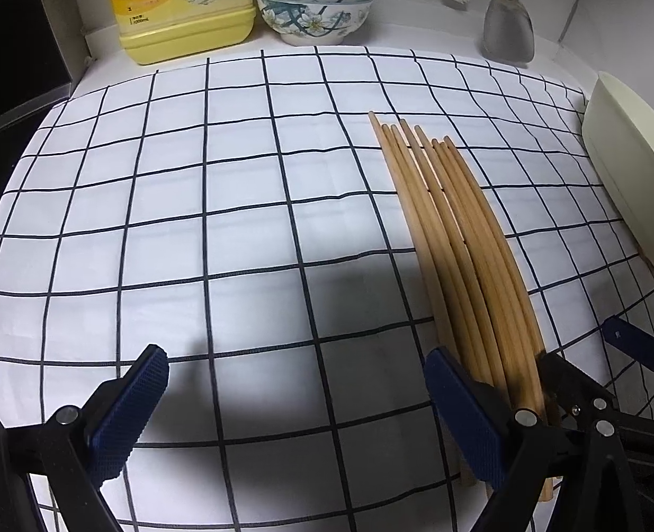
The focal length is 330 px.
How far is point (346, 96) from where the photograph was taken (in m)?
0.226

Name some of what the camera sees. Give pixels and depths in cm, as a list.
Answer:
- hanging metal spatula (509, 25): 27.1 cm

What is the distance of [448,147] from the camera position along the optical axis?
0.211 meters

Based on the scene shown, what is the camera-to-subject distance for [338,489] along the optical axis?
111mm

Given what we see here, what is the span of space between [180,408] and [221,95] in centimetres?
21.0

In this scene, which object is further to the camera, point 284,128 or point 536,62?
point 536,62

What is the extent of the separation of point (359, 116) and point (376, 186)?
69mm

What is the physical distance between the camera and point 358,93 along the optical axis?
22.9cm

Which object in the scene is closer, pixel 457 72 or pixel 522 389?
pixel 522 389

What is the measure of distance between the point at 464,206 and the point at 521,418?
14.4 centimetres

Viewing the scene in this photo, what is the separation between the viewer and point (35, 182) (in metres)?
0.153

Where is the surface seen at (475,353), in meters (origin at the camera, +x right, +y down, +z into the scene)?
(0.073, 0.043, 0.144)

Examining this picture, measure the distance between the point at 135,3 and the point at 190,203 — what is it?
0.699 feet

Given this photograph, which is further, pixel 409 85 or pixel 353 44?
pixel 353 44

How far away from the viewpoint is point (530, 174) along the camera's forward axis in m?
0.216

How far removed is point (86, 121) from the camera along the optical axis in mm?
189

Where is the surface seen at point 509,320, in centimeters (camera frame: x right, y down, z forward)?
(9.8, 2.9, 15.3)

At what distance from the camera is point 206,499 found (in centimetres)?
10.2
